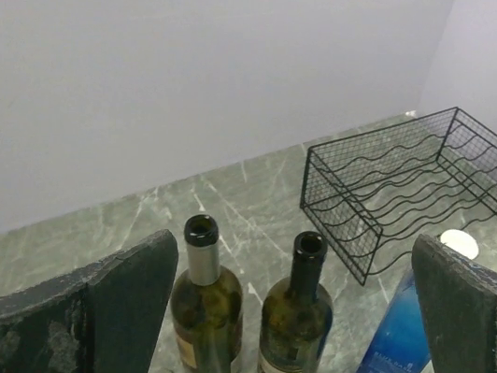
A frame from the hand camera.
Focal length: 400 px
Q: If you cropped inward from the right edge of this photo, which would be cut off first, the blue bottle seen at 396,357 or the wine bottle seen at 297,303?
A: the blue bottle
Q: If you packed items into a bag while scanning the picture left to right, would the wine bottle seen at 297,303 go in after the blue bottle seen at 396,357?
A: no
